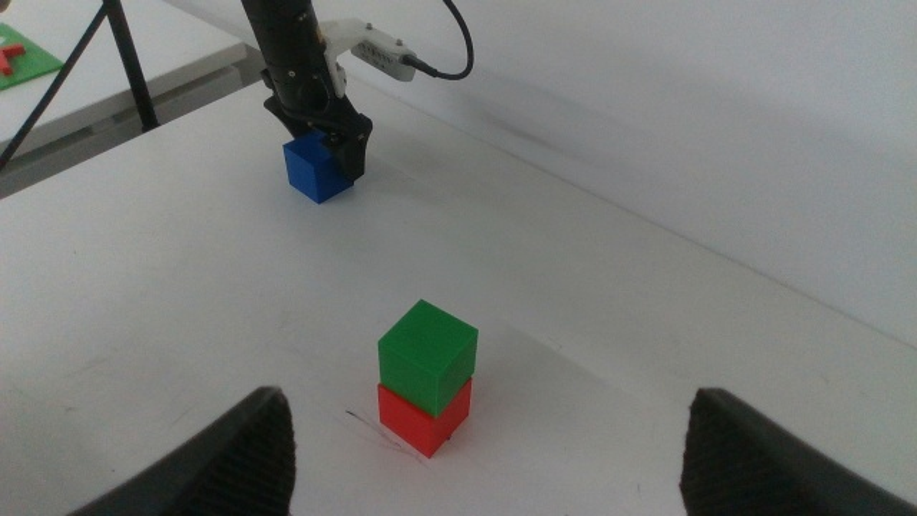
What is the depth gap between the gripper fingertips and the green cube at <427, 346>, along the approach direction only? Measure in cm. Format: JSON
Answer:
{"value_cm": 28.5}
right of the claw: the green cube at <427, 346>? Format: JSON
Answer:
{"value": false}
